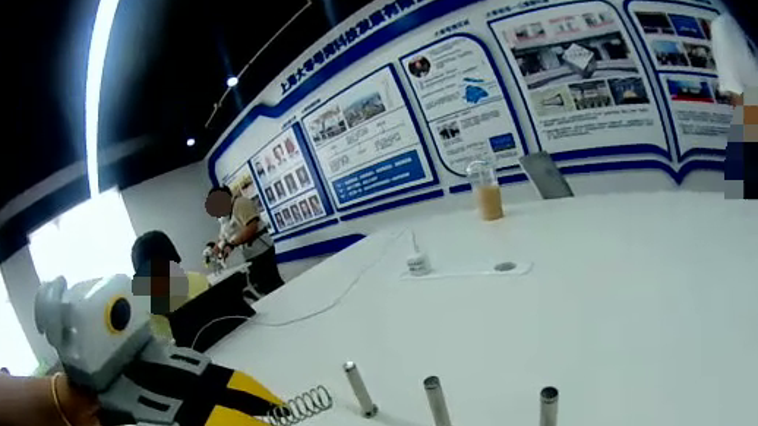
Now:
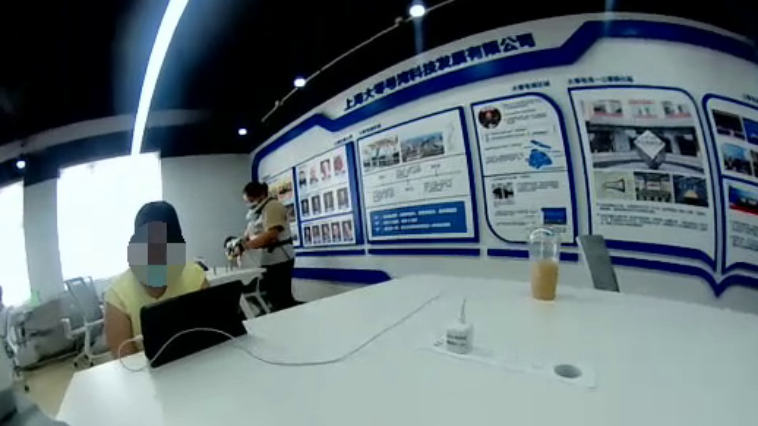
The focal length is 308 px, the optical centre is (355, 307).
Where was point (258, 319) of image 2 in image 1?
[260, 301]
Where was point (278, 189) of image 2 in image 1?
[240, 185]
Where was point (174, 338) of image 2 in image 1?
[201, 333]
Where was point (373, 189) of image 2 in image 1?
[329, 160]
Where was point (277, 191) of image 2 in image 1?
[239, 187]
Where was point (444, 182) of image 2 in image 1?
[392, 136]
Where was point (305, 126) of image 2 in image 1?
[248, 120]
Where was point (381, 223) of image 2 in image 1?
[344, 189]
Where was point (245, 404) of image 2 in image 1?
[271, 353]
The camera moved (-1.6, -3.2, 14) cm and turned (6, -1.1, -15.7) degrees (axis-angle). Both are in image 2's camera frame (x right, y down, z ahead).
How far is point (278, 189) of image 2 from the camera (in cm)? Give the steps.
Match in image 1: (240, 185)
Lens distortion: too large to triangulate
Depth by eye ≈ 399.6 cm
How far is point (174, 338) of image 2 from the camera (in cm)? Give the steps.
Match in image 1: (201, 333)
Lens distortion: too large to triangulate
Depth by eye ≈ 51.9 cm
